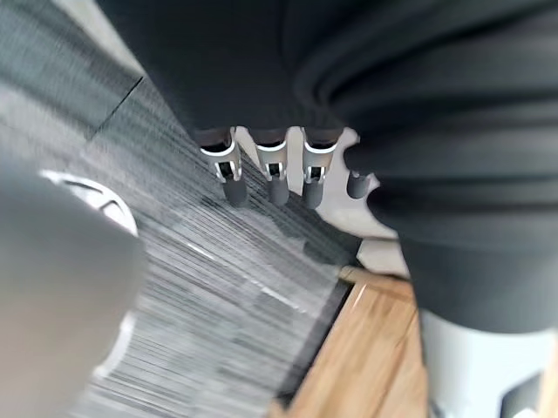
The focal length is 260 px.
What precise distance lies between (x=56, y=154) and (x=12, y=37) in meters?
0.197

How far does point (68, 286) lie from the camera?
93 millimetres

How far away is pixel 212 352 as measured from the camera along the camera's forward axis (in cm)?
61.4

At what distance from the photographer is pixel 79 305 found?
9.8 centimetres

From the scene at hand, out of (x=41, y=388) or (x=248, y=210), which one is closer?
(x=41, y=388)

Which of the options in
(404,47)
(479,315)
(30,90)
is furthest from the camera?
(30,90)

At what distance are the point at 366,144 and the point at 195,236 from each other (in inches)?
21.56

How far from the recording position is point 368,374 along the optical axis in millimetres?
562

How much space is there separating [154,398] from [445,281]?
2.315 ft

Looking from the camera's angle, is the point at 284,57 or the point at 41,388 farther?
the point at 41,388

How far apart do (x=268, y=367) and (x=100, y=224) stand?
69.1 cm

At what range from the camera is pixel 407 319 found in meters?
0.551

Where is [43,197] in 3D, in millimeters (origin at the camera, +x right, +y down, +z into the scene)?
(-83, -7, 90)

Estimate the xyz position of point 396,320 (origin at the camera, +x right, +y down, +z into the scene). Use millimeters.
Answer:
(238, 224, 570)

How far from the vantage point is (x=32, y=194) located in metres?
0.086

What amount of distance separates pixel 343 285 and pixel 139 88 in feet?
2.199

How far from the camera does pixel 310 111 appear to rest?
3.18 inches

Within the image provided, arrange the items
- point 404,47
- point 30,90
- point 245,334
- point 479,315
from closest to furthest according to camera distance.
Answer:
1. point 404,47
2. point 479,315
3. point 30,90
4. point 245,334

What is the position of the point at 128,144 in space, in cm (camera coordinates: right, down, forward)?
(-29.7, -13.8, 49.8)

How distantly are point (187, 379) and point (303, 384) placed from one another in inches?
11.54

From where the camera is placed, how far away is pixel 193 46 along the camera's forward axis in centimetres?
6.3

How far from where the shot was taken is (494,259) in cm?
6.0

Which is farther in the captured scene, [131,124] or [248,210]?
[248,210]
